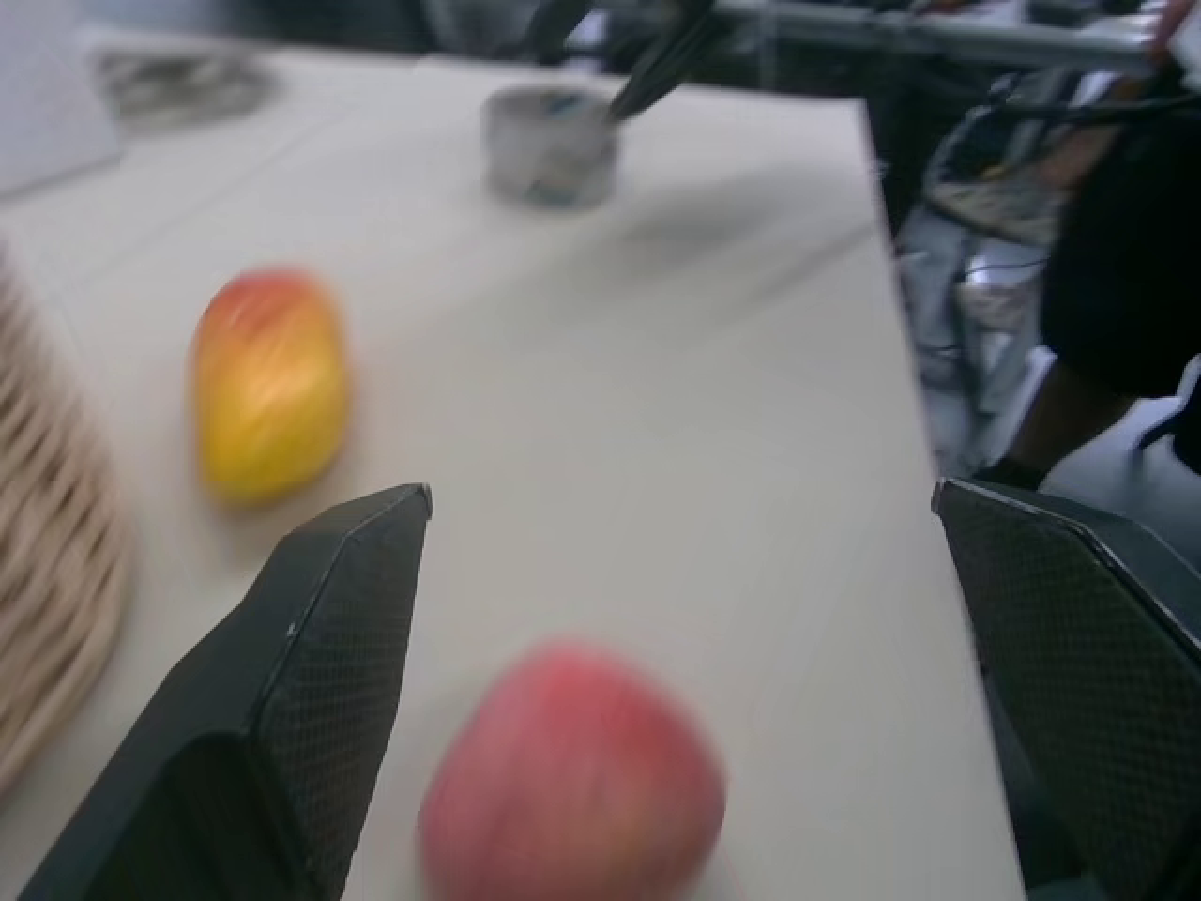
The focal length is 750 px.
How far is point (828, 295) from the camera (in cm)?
37.7
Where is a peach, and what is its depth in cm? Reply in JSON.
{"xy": [573, 791], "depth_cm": 13.1}
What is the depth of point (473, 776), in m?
0.14
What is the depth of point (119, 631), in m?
0.19
